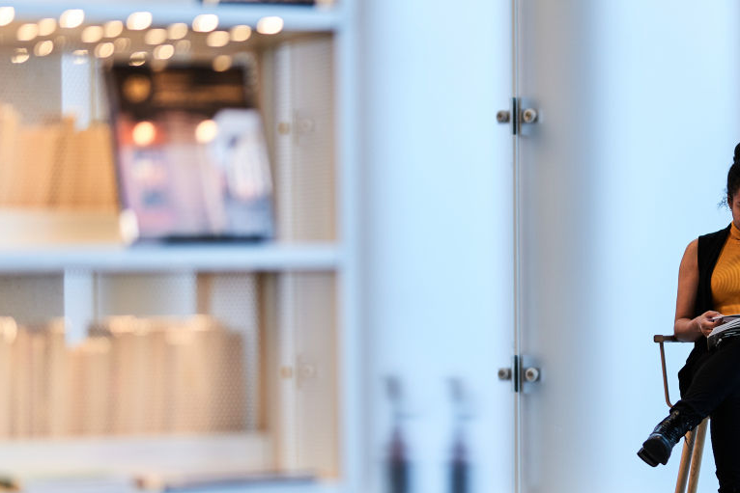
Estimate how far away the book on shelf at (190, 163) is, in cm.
451.2
